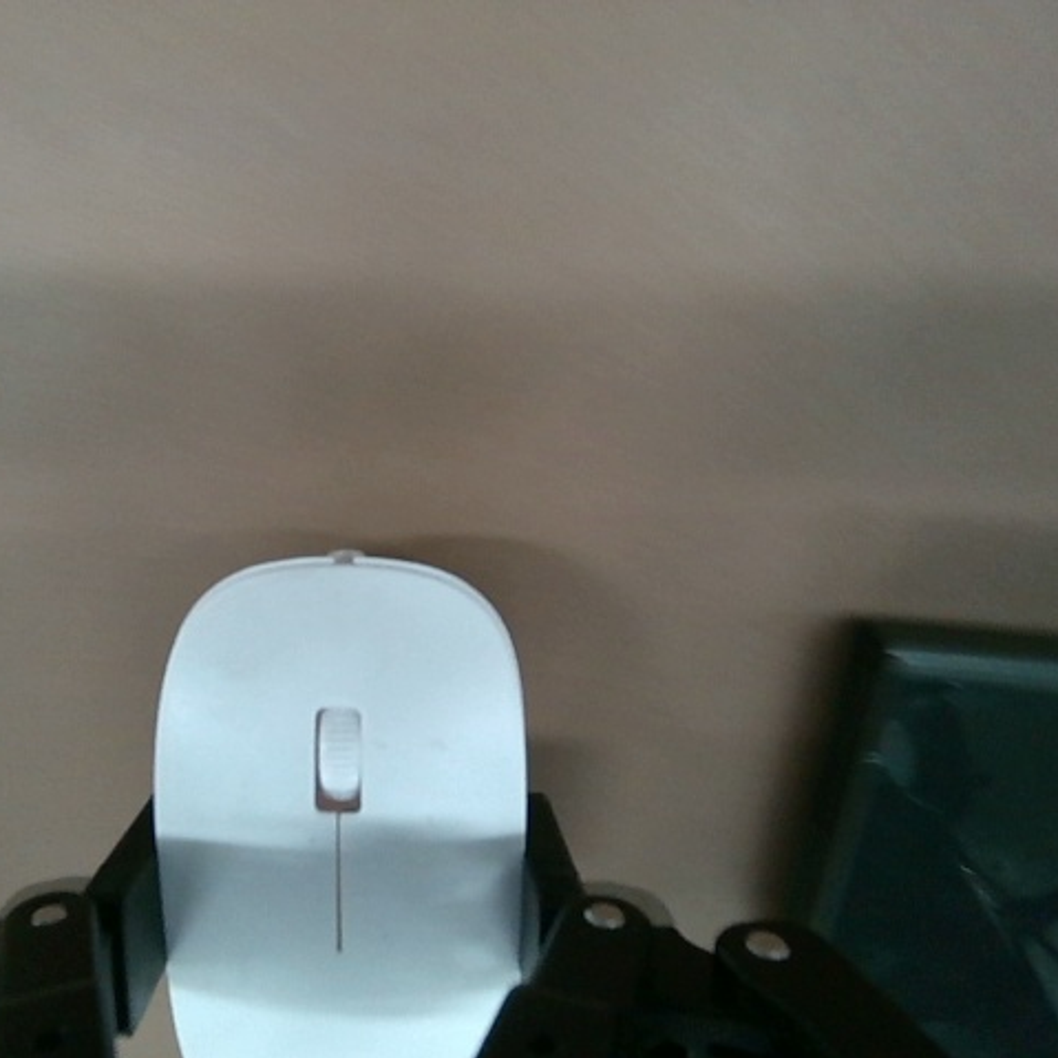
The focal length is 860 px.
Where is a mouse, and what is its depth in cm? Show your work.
Location: (343, 749)
Edges: (155, 805), (524, 805)
Apparent size = 524 - 155 = 369 px
Actual size ≈ 5.7 cm
Depth = focal length · actual size / apparent size = 860 · 5.7 / 369 = 13.3 cm
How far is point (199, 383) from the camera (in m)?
0.15
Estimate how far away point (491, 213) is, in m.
0.14
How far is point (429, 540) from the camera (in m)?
0.15
